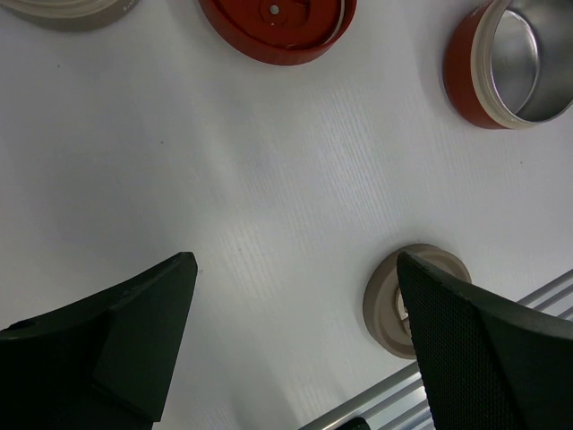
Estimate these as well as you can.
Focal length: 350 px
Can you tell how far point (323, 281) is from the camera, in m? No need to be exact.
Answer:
It's 0.32 m away.
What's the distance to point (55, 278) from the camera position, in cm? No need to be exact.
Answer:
About 26 cm from the camera.
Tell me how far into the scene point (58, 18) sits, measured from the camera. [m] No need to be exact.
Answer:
Somewhere near 0.20 m.
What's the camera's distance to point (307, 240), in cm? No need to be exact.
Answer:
Around 31 cm.
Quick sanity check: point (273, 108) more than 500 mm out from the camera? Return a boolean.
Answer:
false
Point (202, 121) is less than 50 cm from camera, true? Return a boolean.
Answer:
true
